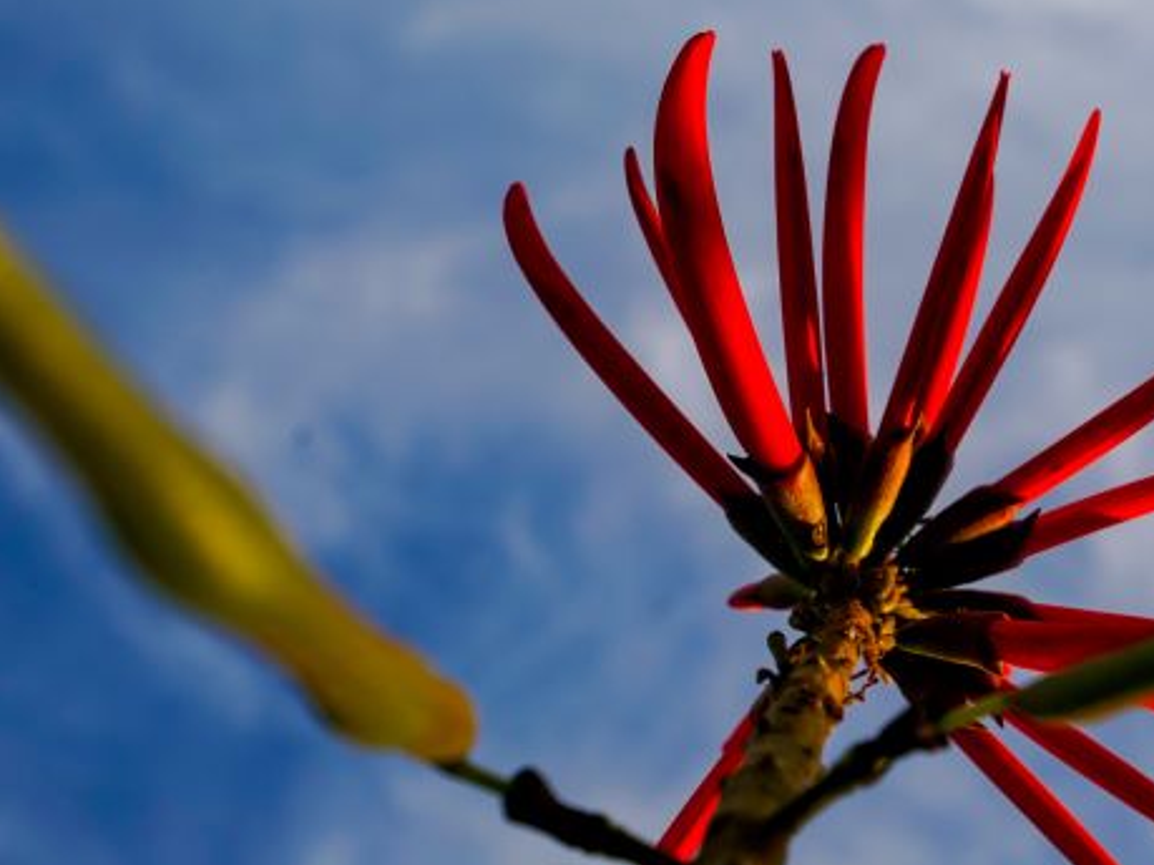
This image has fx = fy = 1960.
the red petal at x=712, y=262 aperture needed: 0.8 cm.
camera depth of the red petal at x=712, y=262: 26.2 cm.
